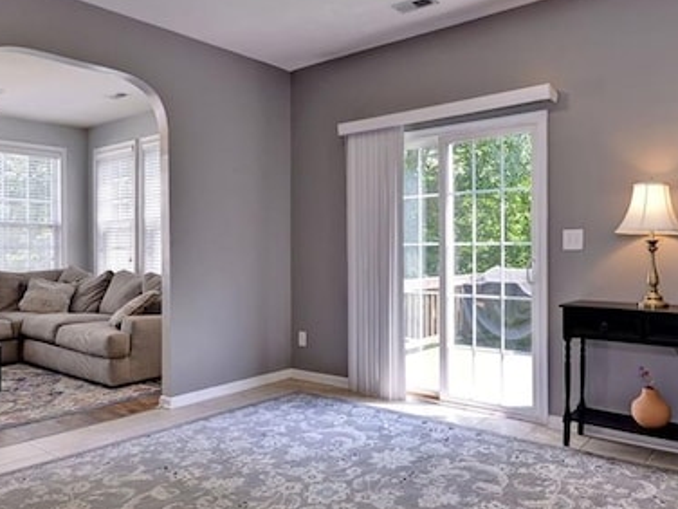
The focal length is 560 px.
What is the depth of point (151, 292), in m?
5.215
